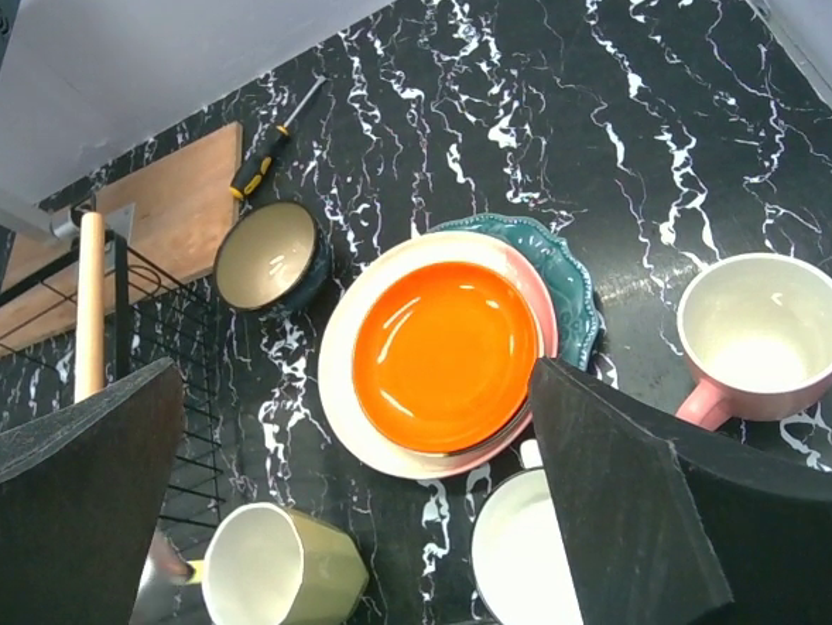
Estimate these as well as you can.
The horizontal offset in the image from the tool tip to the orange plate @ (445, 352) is 6.7cm right.
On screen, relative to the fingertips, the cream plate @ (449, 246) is higher.
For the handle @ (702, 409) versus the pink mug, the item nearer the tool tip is the handle.
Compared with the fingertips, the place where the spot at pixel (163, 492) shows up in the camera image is lower.
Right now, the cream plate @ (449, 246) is 38.9cm from the gripper tips.
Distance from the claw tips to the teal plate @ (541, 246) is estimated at 39.1cm.
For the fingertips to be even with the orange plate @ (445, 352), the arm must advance 18.8cm.
